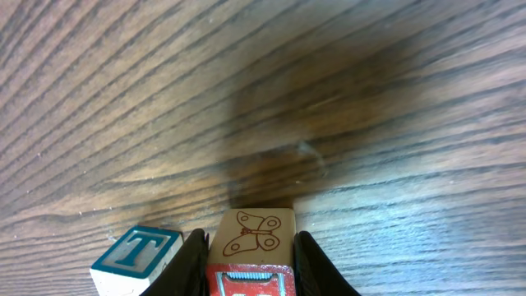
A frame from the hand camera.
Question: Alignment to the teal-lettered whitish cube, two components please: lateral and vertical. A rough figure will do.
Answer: 6 cm to the left, 2 cm down

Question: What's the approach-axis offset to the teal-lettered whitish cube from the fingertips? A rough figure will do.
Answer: 1 cm

